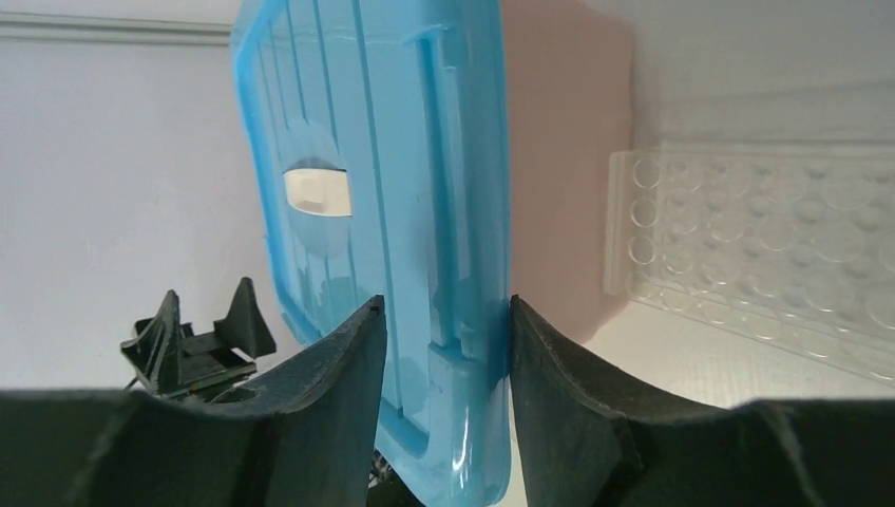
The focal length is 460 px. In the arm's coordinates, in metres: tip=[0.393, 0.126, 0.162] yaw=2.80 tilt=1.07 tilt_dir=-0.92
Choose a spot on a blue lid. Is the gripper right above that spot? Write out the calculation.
Blue lid: at (370, 76)
Going straight down, the gripper lands at: (446, 305)
Error right in the picture ≈ -0.045 m
Error up in the picture ≈ 0.069 m
Picture right, in the arm's axes = (cos(yaw), sin(yaw)) = (cos(2.80), sin(2.80)) = (-0.942, 0.335)
Picture up, in the arm's axes = (-sin(yaw), cos(yaw)) = (-0.335, -0.942)
Move = error right · picture right + error up · picture up = -0.045 · (-0.942, 0.335) + 0.069 · (-0.335, -0.942) = (0.019, -0.080) m
New position = tip + move = (0.393, 0.126) + (0.019, -0.080) = (0.412, 0.046) m
Distance to move = √(0.019² + (-0.080)²) = 0.082 m
Lined up (within 0.02 m)? 0.082 ≥ 0.02, so no
